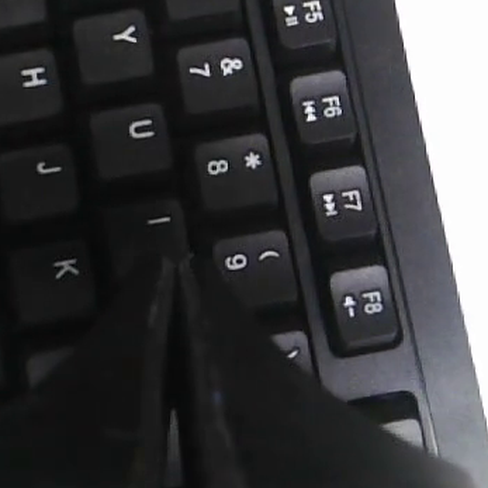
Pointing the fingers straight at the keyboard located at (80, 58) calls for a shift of 0.7 inches to the left and 1.7 inches up.
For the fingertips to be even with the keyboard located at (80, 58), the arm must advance 1.2 inches.
